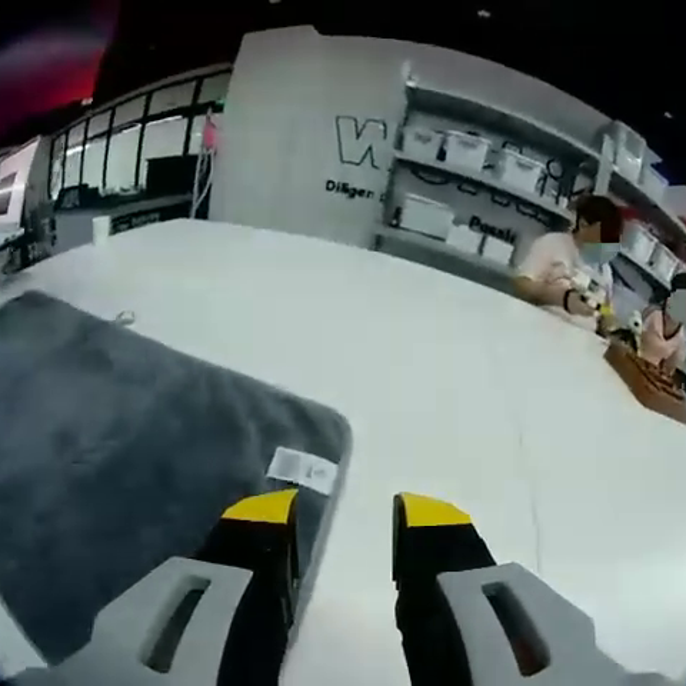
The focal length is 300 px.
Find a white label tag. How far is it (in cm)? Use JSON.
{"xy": [290, 465], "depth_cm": 23.3}
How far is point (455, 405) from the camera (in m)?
0.343
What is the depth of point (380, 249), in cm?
242.0
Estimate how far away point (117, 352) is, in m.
0.303
